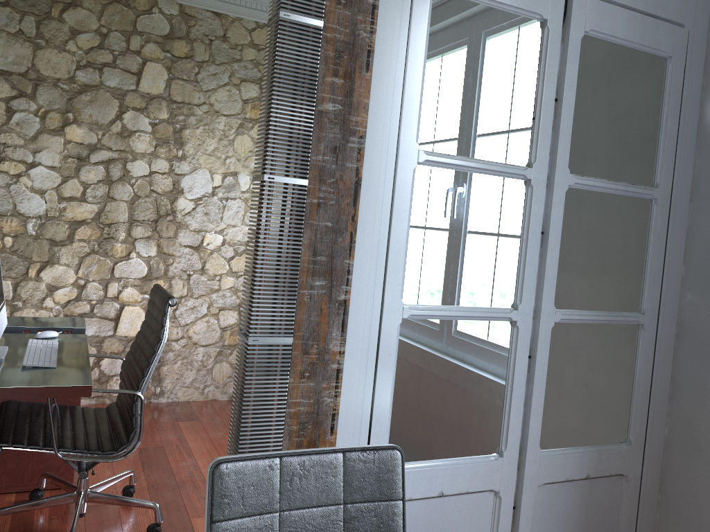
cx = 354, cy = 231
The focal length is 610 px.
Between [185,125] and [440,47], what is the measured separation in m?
2.96

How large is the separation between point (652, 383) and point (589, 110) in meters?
0.97

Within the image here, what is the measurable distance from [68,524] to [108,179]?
223cm

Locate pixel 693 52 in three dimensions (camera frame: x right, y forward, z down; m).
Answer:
(1.17, 2.12, -0.62)

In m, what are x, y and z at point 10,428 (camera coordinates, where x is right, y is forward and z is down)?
(-1.32, 2.35, 0.75)

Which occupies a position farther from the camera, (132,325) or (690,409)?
(132,325)

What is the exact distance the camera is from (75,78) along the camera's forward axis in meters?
3.99

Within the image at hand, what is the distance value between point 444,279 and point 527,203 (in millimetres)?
363

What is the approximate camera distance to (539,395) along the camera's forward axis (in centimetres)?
192

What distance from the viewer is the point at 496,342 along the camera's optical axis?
1.85 meters

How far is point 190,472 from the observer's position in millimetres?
3229

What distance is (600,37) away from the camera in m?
1.96

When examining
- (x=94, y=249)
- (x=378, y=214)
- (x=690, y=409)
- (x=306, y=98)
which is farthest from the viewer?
(x=94, y=249)

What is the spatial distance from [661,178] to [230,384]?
134 inches

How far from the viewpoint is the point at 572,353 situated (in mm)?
1984

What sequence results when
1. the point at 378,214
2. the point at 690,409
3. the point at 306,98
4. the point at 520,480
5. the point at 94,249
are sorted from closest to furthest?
the point at 306,98, the point at 378,214, the point at 520,480, the point at 690,409, the point at 94,249

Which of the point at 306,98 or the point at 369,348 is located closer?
the point at 306,98

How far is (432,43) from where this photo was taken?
1.70 m

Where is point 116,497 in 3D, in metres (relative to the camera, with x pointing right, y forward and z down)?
(-1.00, 2.57, 1.11)

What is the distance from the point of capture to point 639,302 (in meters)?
2.10

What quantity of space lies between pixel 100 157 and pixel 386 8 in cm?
303

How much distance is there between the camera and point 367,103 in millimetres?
1604

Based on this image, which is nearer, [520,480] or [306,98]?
[306,98]
